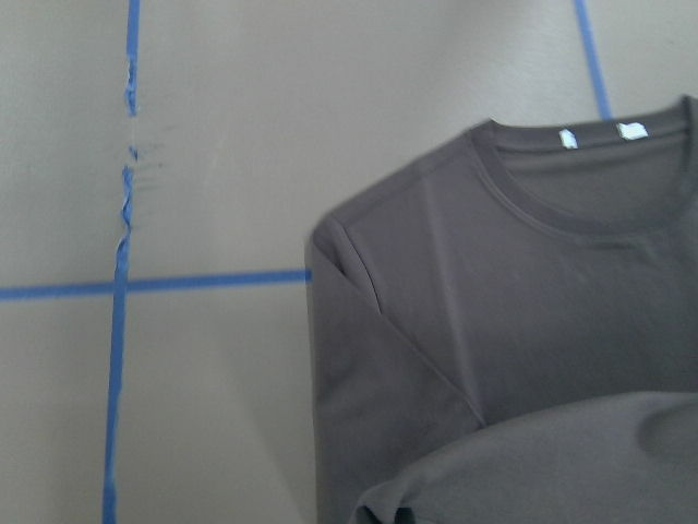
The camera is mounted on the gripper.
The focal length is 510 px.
Input: Okay, the spot at pixel 290,26 versus the spot at pixel 4,317: which one's closer to the camera? Tell me briefly.
Output: Closer: the spot at pixel 4,317
Input: Could you tell me how far apart the spot at pixel 329,121 and the spot at pixel 290,26 really are? Tell me briefly.
Output: That's roughly 0.099 meters.
Input: How much is the distance from the spot at pixel 291,194 to the spot at pixel 237,44? Tell me briefly.
Output: Approximately 0.149 meters.
Input: From where this photo was taken, how far away is the spot at pixel 151,441? Tell me briefly.
Output: I'd say 0.363 meters.
Input: does the spot at pixel 329,121 sit further than 0.2 meters away from the lens
Yes or no?
Output: yes
Input: i need the depth for the spot at pixel 291,194
Tell me briefly.
Output: 0.409 meters, roughly.
Input: I want to know how far the spot at pixel 237,44 is from the camera. Tell me briefly.
Output: It's roughly 0.443 meters from the lens.
